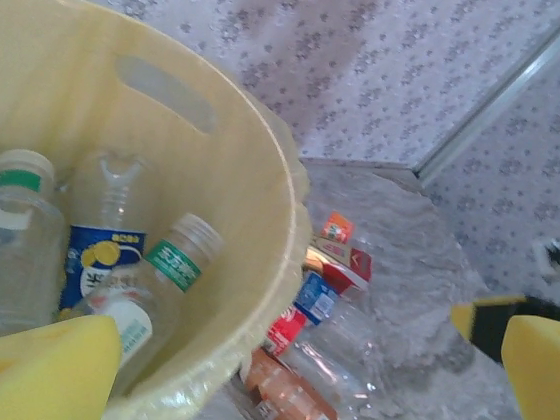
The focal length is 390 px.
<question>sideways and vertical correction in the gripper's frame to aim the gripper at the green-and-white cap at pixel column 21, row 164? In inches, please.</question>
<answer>left by 8.2 in / down by 1.2 in</answer>
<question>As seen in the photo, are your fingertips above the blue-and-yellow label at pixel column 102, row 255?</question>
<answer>no</answer>
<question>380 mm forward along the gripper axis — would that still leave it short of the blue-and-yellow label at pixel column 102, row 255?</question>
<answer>no</answer>
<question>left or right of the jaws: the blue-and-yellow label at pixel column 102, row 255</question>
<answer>left</answer>
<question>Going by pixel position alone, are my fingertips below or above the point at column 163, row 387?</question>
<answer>above</answer>
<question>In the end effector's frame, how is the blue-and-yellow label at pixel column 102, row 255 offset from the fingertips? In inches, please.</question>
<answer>left by 6.1 in / down by 3.9 in / forward by 6.8 in</answer>
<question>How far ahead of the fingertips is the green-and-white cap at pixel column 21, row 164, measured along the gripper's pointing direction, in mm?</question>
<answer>189 mm</answer>
